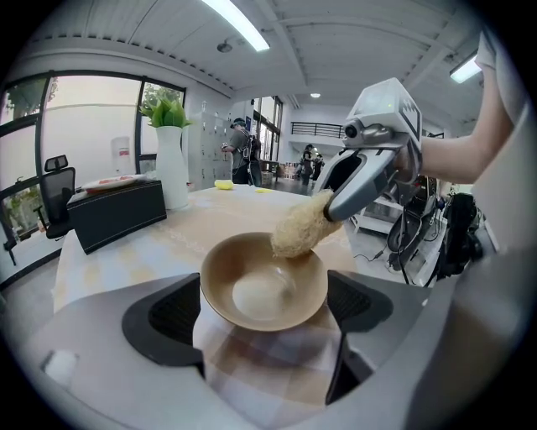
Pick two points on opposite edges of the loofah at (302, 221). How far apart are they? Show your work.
Physical size: about 4.6 cm
Opposite edges: (294, 206), (315, 244)
Apparent size = sqrt((315 - 294)^2 + (244 - 206)^2) = 43 px
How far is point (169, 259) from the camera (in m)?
0.158
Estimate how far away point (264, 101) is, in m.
3.881
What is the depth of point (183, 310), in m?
0.070
